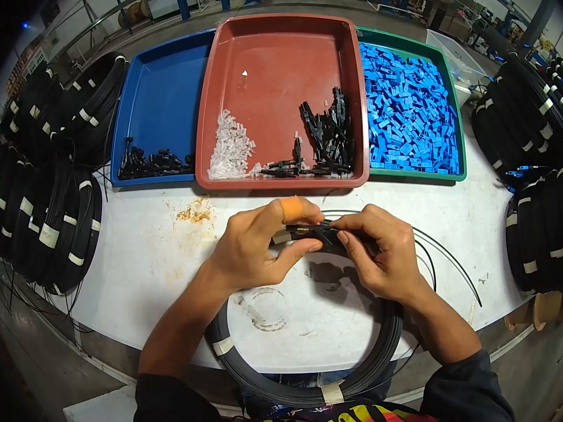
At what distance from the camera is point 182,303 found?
228 millimetres

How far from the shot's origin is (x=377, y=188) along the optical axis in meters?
0.34

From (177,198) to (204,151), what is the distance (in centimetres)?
10.1

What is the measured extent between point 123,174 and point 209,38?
12.98 inches

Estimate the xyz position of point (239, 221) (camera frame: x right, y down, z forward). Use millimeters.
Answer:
(-38, 10, 195)

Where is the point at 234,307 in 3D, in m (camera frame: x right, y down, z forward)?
(-0.071, 0.139, 0.289)

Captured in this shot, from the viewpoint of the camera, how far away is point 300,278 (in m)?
0.30

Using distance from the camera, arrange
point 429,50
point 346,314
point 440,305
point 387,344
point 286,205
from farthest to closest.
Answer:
point 429,50 > point 346,314 > point 387,344 > point 440,305 > point 286,205

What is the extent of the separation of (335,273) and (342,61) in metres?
0.39

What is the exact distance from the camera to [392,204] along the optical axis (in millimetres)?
330

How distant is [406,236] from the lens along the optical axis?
18.5cm

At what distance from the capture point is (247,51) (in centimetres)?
34.1

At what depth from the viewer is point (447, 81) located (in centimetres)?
29.8

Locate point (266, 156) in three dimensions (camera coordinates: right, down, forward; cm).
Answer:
(-2.6, -9.0, 35.3)

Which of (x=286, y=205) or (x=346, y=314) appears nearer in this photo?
(x=286, y=205)

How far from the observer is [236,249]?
7.54 inches

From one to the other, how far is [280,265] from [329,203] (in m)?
0.15

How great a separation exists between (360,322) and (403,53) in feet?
1.74

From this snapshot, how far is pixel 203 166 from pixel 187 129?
109mm

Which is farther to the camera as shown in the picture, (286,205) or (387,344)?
(387,344)

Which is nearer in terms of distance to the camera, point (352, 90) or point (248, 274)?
point (248, 274)

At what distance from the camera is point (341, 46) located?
12.86 inches

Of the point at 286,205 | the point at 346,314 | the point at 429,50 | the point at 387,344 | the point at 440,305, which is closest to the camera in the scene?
the point at 286,205
